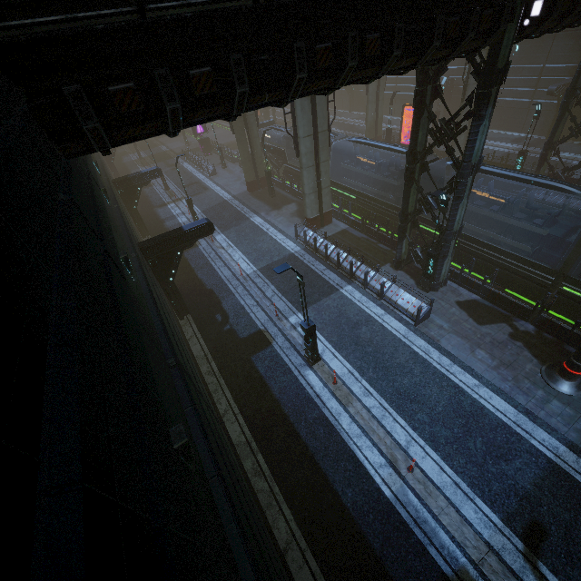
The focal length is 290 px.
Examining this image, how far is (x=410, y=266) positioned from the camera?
17.4 metres

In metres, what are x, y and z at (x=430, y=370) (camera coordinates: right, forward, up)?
(5.91, 12.23, -3.38)

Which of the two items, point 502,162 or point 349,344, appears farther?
point 502,162

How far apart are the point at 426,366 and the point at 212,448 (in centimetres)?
1012

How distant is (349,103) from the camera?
48.9 metres

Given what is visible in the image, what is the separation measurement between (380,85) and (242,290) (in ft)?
91.2

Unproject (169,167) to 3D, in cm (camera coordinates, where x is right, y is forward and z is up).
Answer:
(-1656, 3969, 1681)

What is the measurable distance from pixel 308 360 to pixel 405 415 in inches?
177

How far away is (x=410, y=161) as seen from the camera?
43.4ft

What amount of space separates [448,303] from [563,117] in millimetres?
15319

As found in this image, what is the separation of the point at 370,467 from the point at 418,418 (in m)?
2.58

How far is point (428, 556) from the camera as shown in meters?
8.08

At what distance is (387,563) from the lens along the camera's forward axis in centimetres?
810

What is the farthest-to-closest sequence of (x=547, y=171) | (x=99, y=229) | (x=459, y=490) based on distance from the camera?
(x=547, y=171), (x=459, y=490), (x=99, y=229)

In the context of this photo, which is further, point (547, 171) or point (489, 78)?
point (547, 171)

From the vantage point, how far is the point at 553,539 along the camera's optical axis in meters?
8.01

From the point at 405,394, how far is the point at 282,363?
5.35 meters

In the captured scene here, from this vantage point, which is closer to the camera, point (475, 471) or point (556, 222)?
point (475, 471)

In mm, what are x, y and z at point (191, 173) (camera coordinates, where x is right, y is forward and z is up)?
(-12436, 36344, 14594)

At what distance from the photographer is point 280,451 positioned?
10648 millimetres

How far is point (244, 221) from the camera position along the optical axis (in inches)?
976

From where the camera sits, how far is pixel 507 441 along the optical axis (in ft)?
32.5

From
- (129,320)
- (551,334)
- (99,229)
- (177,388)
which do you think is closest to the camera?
(129,320)
